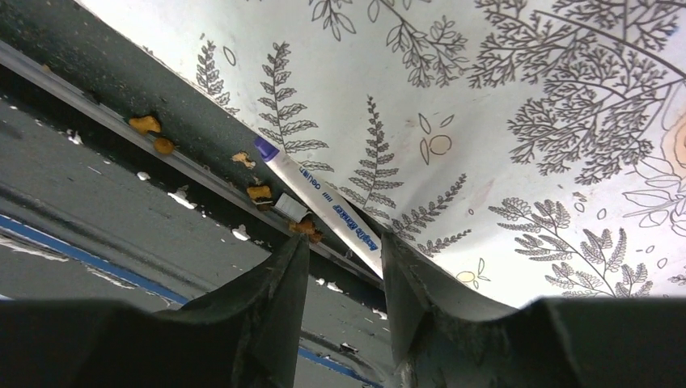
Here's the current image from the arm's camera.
lateral move to align with the blue cap	left: 27 mm
remaining stroke from fingertips to the pale fern-and-flower cloth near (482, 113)	5 mm
fingertip advance needed to reach the marker	5 mm
fingertip approach distance the blue cap	10 mm
